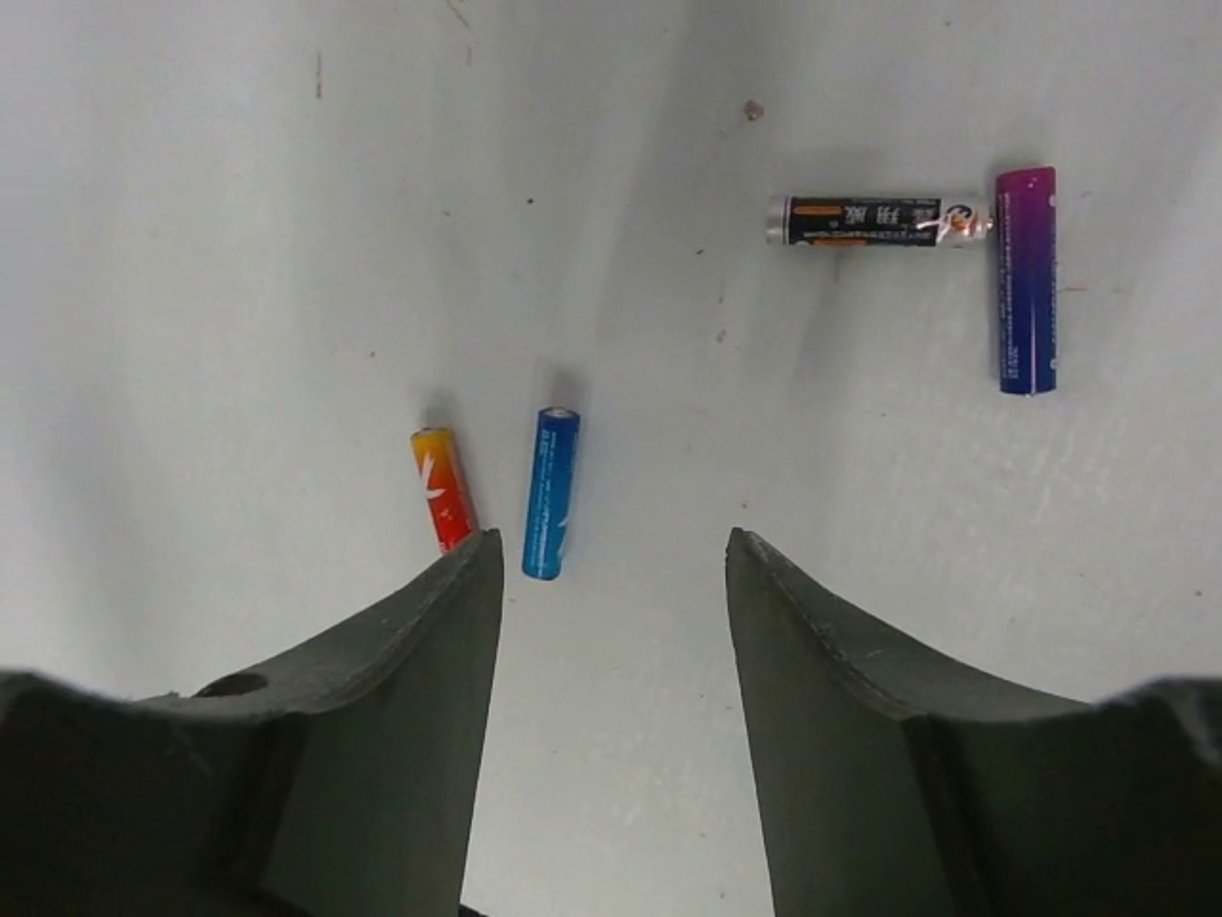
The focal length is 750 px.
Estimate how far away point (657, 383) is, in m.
0.176
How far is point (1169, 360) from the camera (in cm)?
14.6
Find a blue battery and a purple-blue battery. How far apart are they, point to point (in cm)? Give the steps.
Blue battery: pixel (550, 491), depth: about 18.2 cm
Purple-blue battery: pixel (1026, 279), depth: about 14.1 cm
Gap in the image plane: about 10.3 cm
Depth gap = 18.2 - 14.1 = 4.1 cm
Total distance = sqrt(gap in the image plane^2 + depth gap^2) = sqrt(10.3^2 + 4.1^2) = 11.1 cm
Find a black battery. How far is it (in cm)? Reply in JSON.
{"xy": [869, 220], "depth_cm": 14.6}
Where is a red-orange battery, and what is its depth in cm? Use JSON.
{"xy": [443, 490], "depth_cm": 19.2}
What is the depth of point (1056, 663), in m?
0.168
